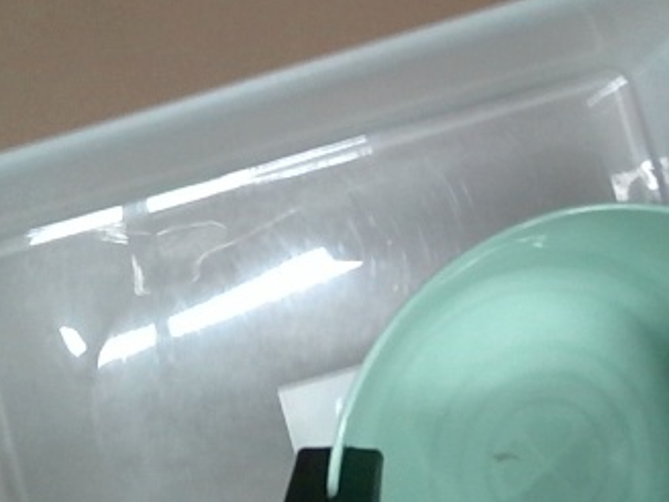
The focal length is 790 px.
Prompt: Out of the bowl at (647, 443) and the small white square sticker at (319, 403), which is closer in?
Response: the bowl

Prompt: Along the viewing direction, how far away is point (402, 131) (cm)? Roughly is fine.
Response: 33 cm

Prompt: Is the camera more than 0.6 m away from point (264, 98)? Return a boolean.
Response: false

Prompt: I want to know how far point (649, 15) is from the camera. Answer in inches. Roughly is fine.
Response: 10 in

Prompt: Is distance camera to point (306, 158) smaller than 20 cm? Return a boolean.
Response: false

